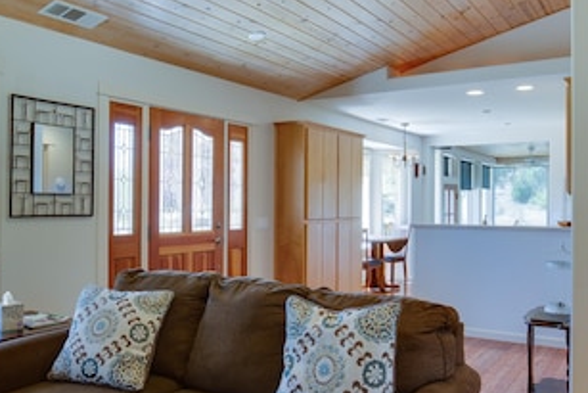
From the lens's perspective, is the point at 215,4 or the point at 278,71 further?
the point at 278,71

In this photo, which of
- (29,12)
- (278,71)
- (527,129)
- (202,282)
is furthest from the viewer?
(527,129)

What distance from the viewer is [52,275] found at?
157 inches

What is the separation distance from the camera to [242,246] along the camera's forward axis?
568 centimetres

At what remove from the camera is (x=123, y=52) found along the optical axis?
4473 mm

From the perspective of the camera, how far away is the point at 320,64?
547cm

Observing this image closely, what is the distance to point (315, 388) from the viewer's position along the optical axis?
197 centimetres

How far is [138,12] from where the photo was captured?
3960 mm

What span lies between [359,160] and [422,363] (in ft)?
16.6

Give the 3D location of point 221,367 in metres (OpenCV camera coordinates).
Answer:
(-0.30, 0.70, 2.39)

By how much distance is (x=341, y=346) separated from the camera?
199cm

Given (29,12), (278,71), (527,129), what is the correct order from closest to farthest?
(29,12) → (278,71) → (527,129)

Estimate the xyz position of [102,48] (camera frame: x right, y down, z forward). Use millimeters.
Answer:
(-1388, -1070, 4323)

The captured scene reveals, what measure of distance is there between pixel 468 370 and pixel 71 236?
2941mm

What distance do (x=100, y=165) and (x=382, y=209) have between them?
566 centimetres

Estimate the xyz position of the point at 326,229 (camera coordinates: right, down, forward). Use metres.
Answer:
(0.36, 0.36, 6.28)

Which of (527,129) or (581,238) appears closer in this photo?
(581,238)

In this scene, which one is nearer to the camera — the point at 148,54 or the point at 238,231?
the point at 148,54

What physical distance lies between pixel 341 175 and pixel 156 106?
252cm

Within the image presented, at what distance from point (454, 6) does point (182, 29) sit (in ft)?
6.94

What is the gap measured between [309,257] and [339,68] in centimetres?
191

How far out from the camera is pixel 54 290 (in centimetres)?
400

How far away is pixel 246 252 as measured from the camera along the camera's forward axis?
574 cm
